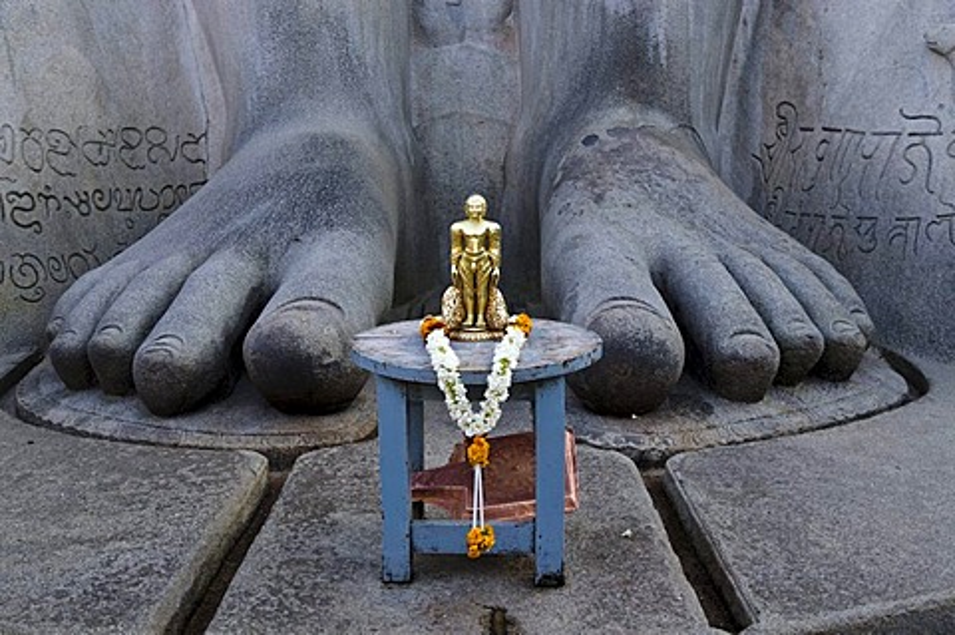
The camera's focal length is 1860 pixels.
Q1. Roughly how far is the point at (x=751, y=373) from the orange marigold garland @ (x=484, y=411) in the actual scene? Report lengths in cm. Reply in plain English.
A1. As the crow flies, the point at (x=751, y=373) to the orange marigold garland @ (x=484, y=411) is 164 centimeters.

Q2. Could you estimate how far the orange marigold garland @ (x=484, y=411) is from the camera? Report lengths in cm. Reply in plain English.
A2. Along the camera's viewing axis, the orange marigold garland @ (x=484, y=411) is 494 centimeters out.

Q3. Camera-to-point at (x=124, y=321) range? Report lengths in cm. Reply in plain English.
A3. From where the picture was taken, the point at (x=124, y=321) is about 648 centimeters away.

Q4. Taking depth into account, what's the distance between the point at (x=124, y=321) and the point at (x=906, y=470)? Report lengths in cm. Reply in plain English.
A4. The actual distance between the point at (x=124, y=321) and the point at (x=906, y=470) is close to 270 centimeters.

